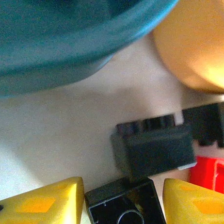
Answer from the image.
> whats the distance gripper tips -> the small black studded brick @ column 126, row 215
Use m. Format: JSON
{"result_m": 0.013}
